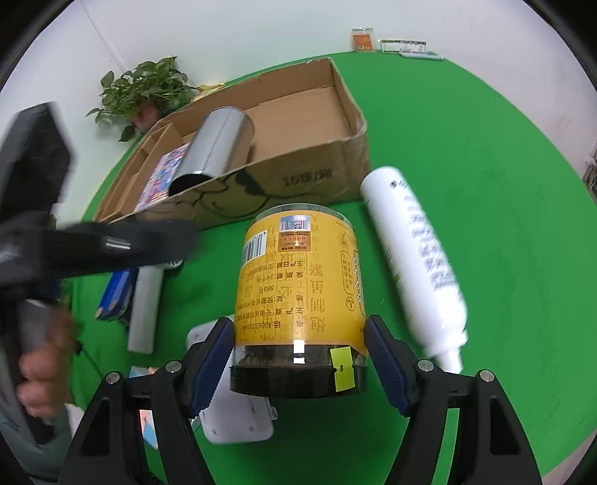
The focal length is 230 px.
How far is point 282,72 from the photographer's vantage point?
0.387 metres

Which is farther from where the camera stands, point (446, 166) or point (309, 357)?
point (446, 166)

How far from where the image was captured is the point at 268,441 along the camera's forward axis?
14.3cm

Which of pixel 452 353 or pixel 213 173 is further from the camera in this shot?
pixel 213 173

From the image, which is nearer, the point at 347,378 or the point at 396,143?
the point at 347,378

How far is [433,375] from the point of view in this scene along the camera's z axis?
64 mm

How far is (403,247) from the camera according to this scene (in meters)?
0.154

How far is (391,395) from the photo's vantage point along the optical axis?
6.9cm

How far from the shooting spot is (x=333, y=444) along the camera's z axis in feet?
0.428

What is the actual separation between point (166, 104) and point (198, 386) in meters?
1.252

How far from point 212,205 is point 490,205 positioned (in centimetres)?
31.3

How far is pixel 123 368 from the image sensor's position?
8.14 inches

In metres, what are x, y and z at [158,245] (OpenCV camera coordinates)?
(-0.060, -0.005, 0.084)

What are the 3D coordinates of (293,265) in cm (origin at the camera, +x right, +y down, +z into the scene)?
(-0.3, 0.3, 10.7)

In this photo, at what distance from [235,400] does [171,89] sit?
117.1 centimetres

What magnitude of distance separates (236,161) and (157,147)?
27.5cm

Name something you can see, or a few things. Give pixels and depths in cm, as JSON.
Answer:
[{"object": "white tube", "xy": [417, 254], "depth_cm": 14.7}, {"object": "colourful game board", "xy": [163, 175], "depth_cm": 32.3}, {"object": "white hair dryer", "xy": [143, 305], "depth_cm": 21.5}, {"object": "yellow jar", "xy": [298, 294], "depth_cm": 9.9}, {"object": "cardboard box", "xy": [309, 179], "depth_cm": 21.3}, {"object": "silver can", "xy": [212, 149], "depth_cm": 22.7}]

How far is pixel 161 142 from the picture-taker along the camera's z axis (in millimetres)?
380
